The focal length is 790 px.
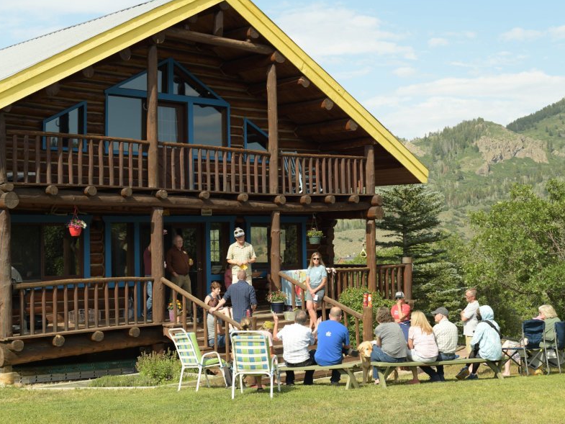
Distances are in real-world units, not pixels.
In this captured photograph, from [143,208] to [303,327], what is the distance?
604cm

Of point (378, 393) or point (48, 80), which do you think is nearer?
point (378, 393)

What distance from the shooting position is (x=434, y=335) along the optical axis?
1297cm

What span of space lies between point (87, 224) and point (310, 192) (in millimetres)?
5311

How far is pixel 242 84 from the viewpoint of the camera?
20.9 metres

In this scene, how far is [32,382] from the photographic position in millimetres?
15057

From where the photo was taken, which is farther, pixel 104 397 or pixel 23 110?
pixel 23 110

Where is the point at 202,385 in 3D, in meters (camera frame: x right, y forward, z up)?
(-1.35, 13.25, -2.93)

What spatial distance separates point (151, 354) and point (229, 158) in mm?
6307

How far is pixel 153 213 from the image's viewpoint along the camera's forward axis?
16.3 meters

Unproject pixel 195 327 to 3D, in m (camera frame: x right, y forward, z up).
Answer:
(-1.70, 15.36, -2.25)

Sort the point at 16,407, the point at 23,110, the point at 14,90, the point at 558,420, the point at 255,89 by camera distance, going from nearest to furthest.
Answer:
the point at 558,420
the point at 16,407
the point at 14,90
the point at 23,110
the point at 255,89

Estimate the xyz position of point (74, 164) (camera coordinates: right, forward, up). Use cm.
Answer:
(-459, 1736, 105)

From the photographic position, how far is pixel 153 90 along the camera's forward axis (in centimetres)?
1621

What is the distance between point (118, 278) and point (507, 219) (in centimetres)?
2347

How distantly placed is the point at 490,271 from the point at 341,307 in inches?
737

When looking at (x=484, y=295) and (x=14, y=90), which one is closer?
(x=14, y=90)

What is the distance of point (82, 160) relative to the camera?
54.7 feet

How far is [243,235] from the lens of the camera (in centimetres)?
1698

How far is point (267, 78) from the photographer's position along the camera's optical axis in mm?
18304

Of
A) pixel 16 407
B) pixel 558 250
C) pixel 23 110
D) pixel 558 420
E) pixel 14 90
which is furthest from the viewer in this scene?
pixel 558 250

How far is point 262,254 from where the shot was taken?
71.0 feet

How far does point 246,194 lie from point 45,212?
4.54m
